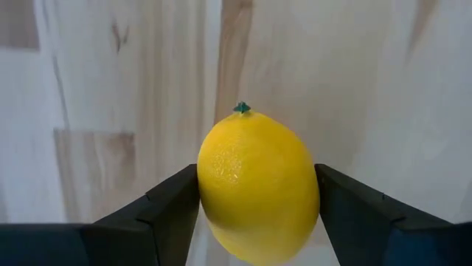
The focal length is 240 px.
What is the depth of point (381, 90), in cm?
13.4
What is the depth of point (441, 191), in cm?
16.0
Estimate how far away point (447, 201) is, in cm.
16.3
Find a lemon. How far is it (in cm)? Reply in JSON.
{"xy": [258, 185], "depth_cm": 8.2}
